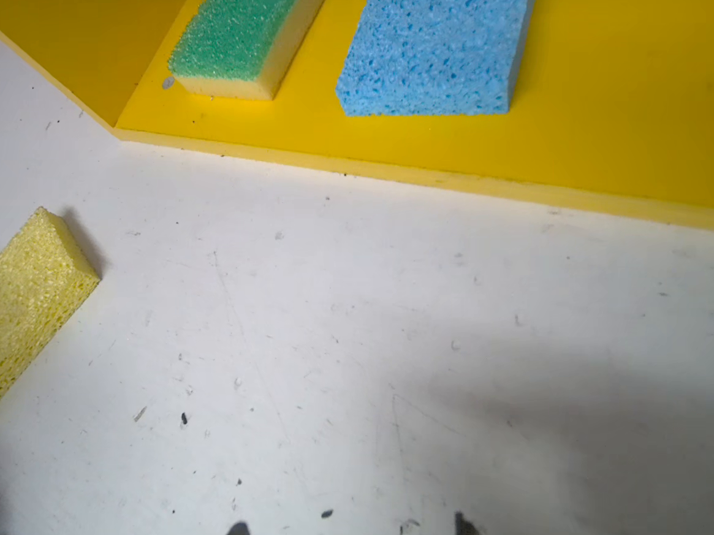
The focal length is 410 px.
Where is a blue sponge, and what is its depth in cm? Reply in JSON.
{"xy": [432, 60], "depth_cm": 17.2}
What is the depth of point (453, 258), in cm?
16.9
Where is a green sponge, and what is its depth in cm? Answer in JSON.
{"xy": [236, 47], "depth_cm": 21.9}
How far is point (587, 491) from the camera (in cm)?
12.7
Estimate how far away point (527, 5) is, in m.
0.165
